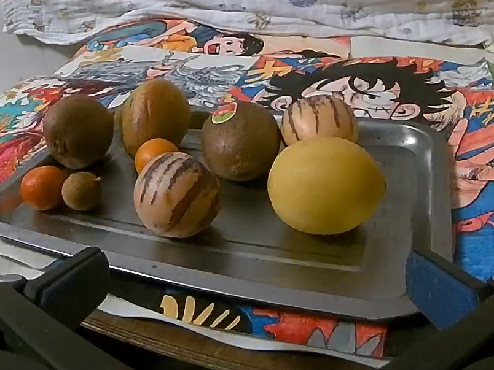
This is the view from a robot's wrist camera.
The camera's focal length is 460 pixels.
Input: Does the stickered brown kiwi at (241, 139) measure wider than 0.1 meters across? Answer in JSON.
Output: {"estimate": false}
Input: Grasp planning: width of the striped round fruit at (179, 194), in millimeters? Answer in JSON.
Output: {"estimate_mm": 48}
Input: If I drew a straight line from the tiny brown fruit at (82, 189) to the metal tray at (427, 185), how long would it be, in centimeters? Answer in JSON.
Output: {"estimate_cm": 22.5}
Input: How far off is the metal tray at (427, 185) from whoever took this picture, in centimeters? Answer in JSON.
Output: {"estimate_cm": 27.6}
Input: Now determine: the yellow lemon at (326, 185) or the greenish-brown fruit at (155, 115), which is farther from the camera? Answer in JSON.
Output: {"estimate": "greenish-brown fruit"}
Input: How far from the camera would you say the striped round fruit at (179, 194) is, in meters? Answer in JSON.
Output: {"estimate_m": 0.241}
